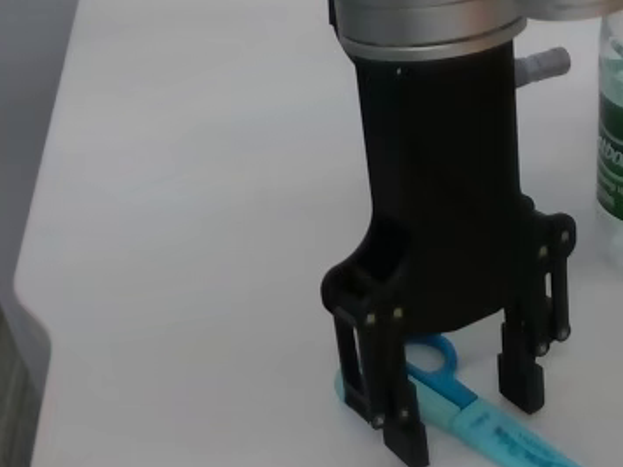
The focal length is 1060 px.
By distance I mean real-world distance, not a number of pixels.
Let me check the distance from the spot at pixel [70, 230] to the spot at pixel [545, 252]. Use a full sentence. The Euclidean distance from the spot at pixel [70, 230] to the spot at pixel [545, 252] measures 27.2cm.
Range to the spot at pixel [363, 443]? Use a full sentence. In this image, the depth of the spot at pixel [363, 443] is roughly 39.6cm.
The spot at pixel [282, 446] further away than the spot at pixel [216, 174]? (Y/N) N
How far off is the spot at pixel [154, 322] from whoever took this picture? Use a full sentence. The spot at pixel [154, 322] has a depth from the camera of 47.3cm.
